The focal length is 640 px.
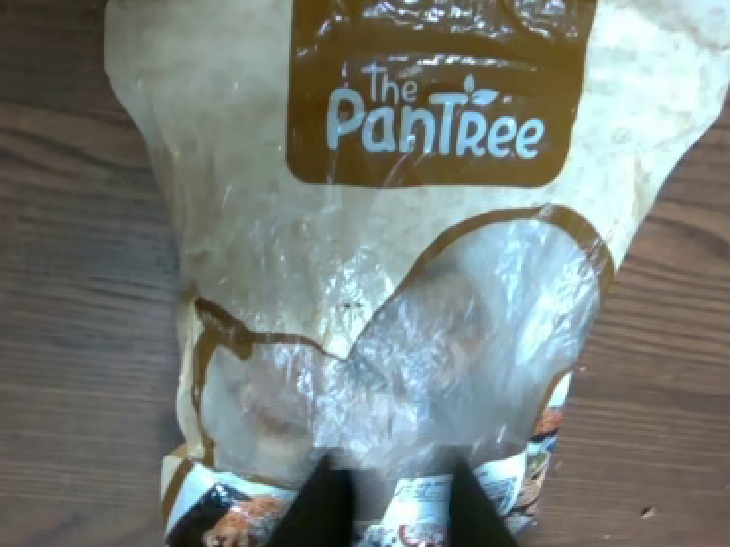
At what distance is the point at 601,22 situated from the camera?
0.147m

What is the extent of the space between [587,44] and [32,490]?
0.246 m

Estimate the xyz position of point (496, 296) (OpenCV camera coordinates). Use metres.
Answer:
(0.037, 0.006, 0.179)

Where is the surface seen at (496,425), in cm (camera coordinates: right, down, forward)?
(4.4, 5.0, 21.2)

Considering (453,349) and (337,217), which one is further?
(453,349)

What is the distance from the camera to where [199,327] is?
0.185 metres

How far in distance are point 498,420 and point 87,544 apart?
0.178 m

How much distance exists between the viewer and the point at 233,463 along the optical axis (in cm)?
21.4

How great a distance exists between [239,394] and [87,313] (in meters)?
0.057

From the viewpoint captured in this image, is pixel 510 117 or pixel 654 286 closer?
pixel 510 117

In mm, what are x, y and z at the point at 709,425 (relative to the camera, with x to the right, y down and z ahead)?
(140, 62, 258)

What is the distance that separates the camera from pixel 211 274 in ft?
0.551

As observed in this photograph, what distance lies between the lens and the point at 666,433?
10.14 inches

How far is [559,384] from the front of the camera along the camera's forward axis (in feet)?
0.711

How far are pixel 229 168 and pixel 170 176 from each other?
0.064ft

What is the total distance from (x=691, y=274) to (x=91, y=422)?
21.6 centimetres

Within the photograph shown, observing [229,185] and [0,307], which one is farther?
[0,307]

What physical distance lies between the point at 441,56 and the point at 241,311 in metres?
0.083

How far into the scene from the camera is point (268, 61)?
141 mm

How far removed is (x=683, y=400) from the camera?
0.248 m

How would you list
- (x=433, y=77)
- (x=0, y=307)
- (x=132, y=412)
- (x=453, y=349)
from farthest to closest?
1. (x=132, y=412)
2. (x=0, y=307)
3. (x=453, y=349)
4. (x=433, y=77)

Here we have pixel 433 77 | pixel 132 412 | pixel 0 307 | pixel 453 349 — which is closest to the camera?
pixel 433 77

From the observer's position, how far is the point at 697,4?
0.504 ft
